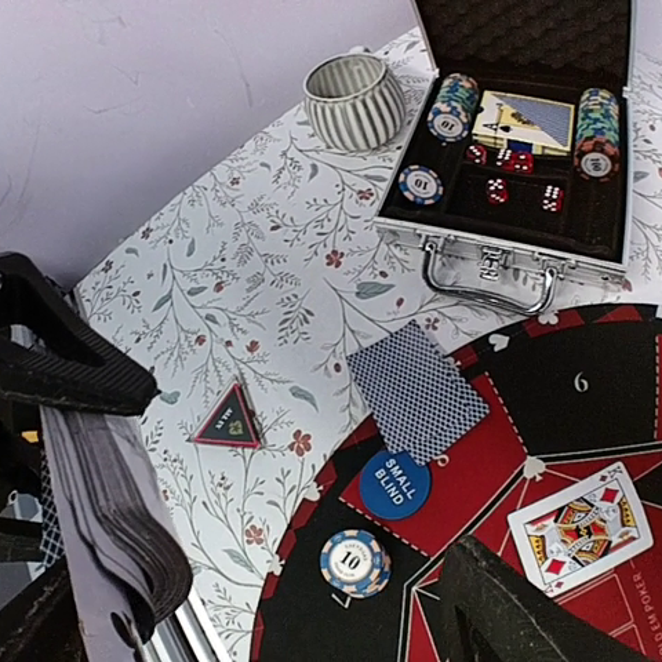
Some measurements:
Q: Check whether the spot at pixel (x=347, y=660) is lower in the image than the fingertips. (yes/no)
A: Yes.
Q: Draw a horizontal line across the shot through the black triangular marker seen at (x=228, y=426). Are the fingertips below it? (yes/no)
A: Yes.
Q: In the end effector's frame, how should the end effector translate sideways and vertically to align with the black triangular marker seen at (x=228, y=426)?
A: 1.3 in left / 5.7 in down.
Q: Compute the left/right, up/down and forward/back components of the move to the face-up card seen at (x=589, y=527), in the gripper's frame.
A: 7.7 in right / 4.7 in down / 3.4 in forward.
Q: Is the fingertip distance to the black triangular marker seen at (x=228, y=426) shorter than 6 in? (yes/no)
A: No.
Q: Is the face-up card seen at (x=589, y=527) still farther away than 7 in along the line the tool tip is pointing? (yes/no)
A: No.
